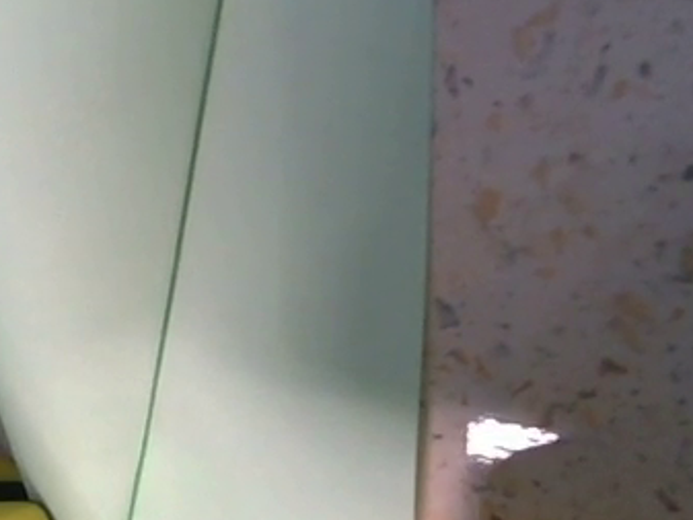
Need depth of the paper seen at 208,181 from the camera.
10.5 centimeters from the camera.
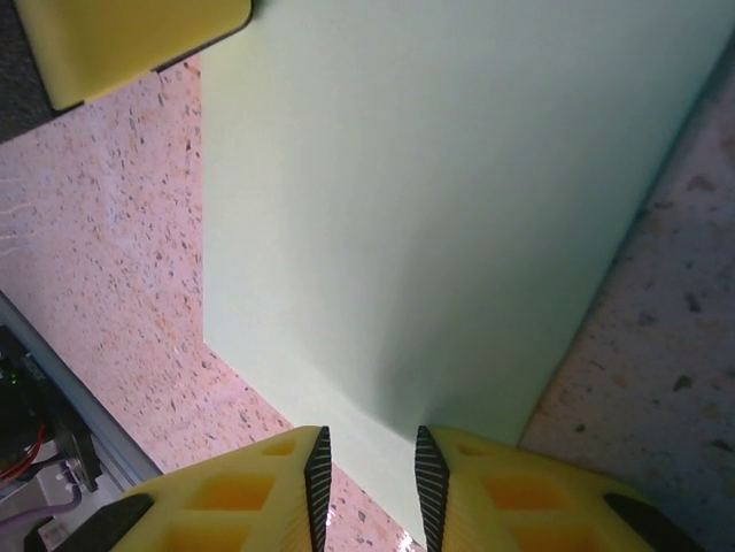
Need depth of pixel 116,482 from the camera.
32.7 centimeters from the camera.
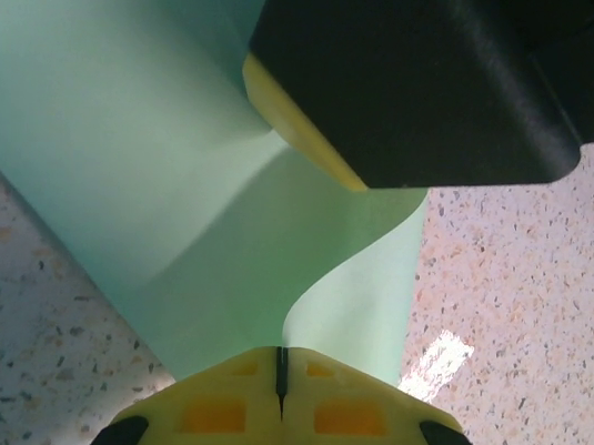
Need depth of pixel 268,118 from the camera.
10.7 centimeters from the camera.
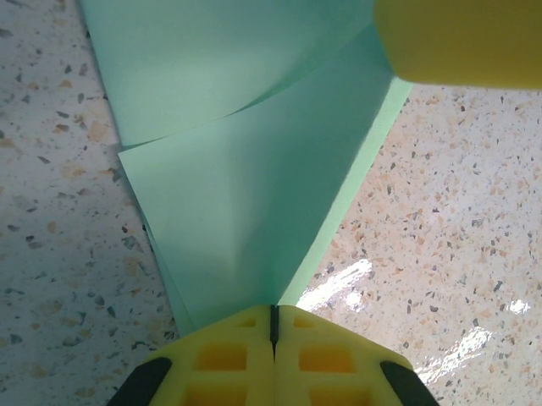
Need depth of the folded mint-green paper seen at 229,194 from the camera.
9.4 centimeters from the camera.
